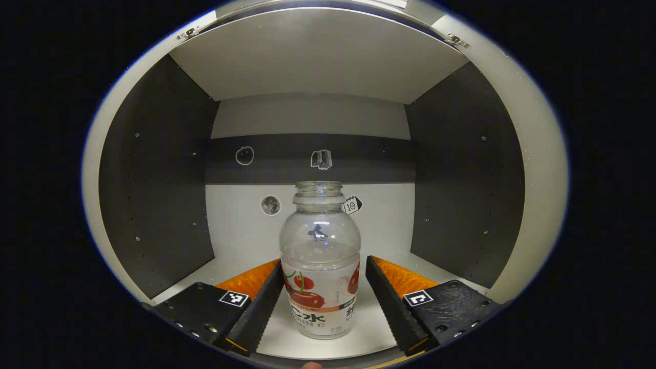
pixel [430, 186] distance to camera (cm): 29
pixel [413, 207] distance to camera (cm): 34
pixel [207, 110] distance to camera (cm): 25
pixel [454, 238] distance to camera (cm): 21
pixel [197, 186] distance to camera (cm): 25
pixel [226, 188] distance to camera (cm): 28
